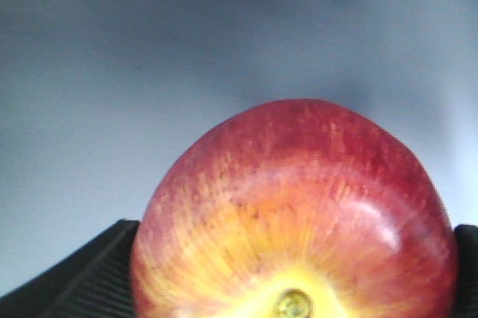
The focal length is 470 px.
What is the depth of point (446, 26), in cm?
23.0
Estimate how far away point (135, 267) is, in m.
0.097
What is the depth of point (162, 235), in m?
0.094
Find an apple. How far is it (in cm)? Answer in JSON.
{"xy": [295, 254], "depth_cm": 9.0}
